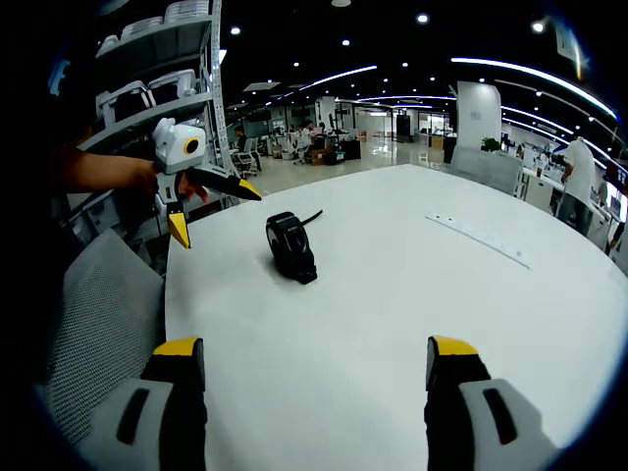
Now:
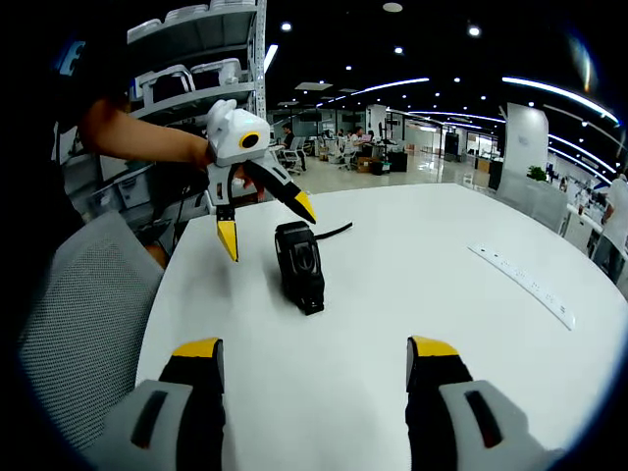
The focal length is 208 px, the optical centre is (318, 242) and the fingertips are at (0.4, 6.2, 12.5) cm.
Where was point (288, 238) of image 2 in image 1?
[282, 225]
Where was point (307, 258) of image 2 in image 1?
[299, 238]
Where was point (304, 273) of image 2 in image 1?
[298, 250]
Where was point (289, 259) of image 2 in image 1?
[285, 241]
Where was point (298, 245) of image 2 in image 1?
[291, 229]
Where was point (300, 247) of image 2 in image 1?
[293, 230]
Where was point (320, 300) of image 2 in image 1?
[314, 270]
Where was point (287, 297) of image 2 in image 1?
[284, 275]
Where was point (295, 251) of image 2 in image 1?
[289, 234]
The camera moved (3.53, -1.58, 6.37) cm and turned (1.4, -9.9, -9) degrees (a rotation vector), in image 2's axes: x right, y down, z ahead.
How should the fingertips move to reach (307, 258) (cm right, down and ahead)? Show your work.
Same point in image 1: (299, 238)
Lens distortion: small
With the camera's turn undone = (299, 238) rotated by (-1.4, 9.9, 9) degrees = (335, 243)
Disparity in x = 335 - 307 = 28 px
Pixels from centre = 335 - 318 = 17 px
Depth = (focal length × move right - pixels from centre × move ahead) / disparity = (208 × 3.53 - 17 × 6.37) / 28 = (734.24 - 108.29) / 28 = 625.95 / 28 = 22.4 cm
Right of the camera = (x - centre x) × depth / focal length = (307 - 318) × 22.4 / 208 = -1.2 cm
Down from the camera = (y - centre y) × depth / focal length = (258 - 242) × 22.4 / 208 = 1.7 cm
Offset = (right, down, depth) - fingertips = (-1.2, 1.7, 22.4) - (0.4, 6.2, 12.5) = (-1.6, -4.5, 9.9) cm
Between the fingers? no
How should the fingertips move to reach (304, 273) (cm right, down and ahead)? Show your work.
Same point in image 1: (298, 250)
Lens distortion: small
With the camera's turn undone = (298, 250) rotated by (-1.4, 9.9, 9) degrees = (332, 255)
Disparity in x = 332 - 304 = 28 px
Pixels from centre = 332 - 318 = 14 px
Depth = (focal length × move right - pixels from centre × move ahead) / disparity = (208 × 3.53 - 14 × 6.37) / 28 = (734.24 - 89.18) / 28 = 645.06 / 28 = 23.0 cm
Right of the camera = (x - centre x) × depth / focal length = (304 - 318) × 23.0 / 208 = -1.5 cm
Down from the camera = (y - centre y) × depth / focal length = (273 - 242) × 23.0 / 208 = 3.4 cm
Offset = (right, down, depth) - fingertips = (-1.5, 3.4, 23.0) - (0.4, 6.2, 12.5) = (-1.9, -2.8, 10.5) cm
Between the fingers? no
